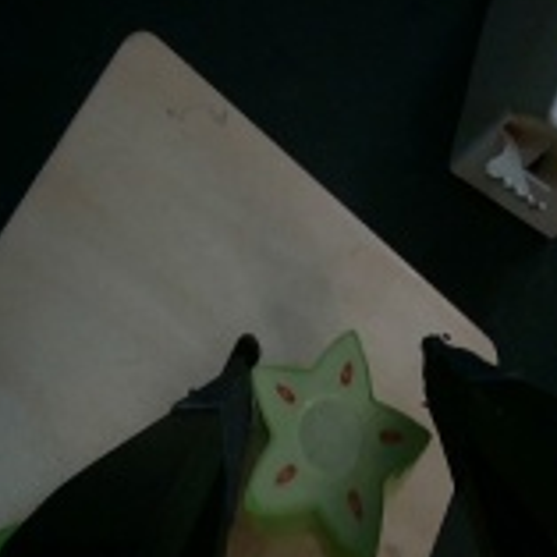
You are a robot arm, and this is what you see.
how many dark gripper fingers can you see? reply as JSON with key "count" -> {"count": 2}
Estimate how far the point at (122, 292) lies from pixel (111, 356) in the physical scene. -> Approximately 0.015 meters.
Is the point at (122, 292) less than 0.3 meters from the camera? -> Yes.
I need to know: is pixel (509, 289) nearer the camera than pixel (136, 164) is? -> No.
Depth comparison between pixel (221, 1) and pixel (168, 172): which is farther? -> Pixel (221, 1).
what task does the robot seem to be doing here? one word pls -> Grasping
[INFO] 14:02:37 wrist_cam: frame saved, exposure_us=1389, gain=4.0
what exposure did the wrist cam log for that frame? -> The logged exposure was 1389 µs.
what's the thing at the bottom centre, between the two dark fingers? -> It's a green star-shaped piece that looks like a toy slice of starfruit.
